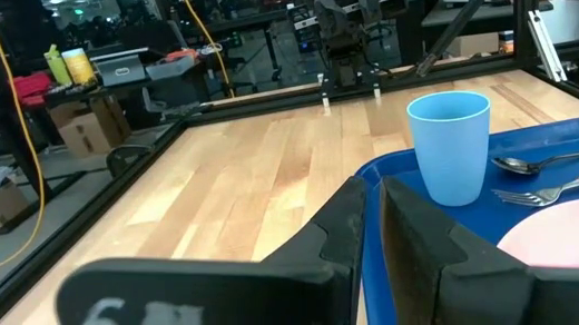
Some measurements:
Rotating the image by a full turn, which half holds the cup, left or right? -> right
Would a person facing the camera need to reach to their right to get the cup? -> no
